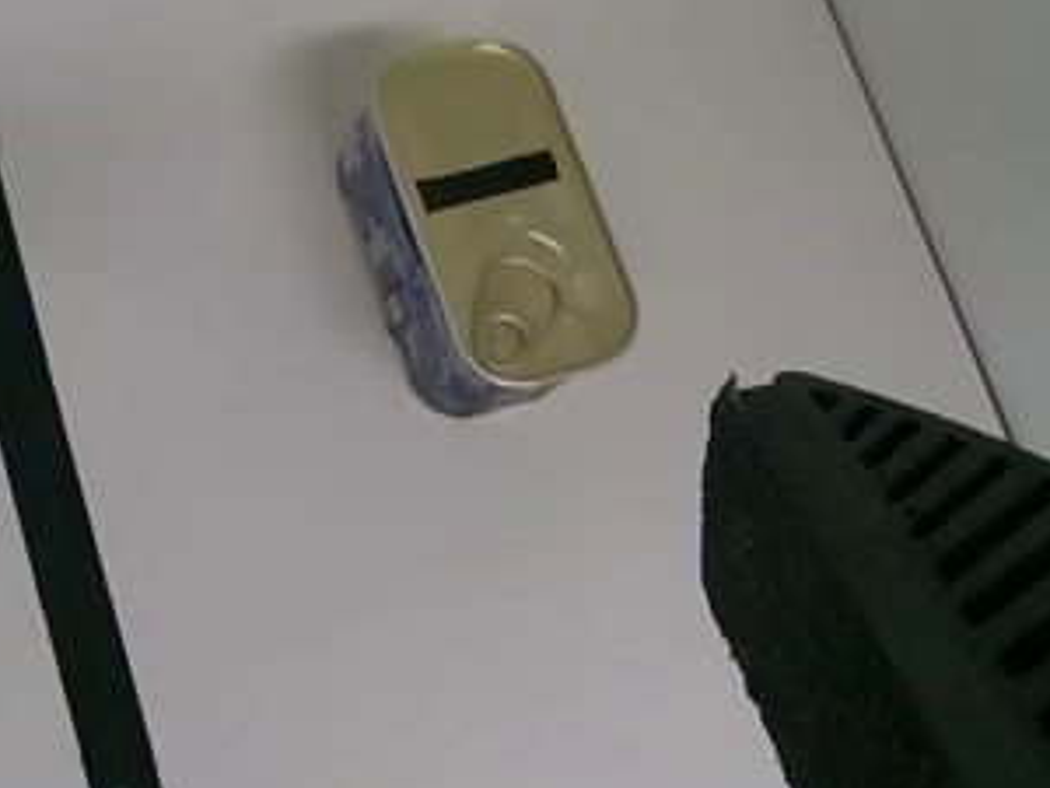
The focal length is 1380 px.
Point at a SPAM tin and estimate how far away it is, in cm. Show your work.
Location: (509, 295)
Endpoints: (411, 55), (543, 394)
Span in pixels = √((543 - 411)² + (394 - 55)²) = 364 px
True span ≈ 10.2 cm
Distance = focal length · true span / span in pixels = 1380 · 10.2 / 364 = 38.7 cm
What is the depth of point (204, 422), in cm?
38.7
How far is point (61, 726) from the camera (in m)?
0.352
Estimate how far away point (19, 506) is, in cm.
36.7
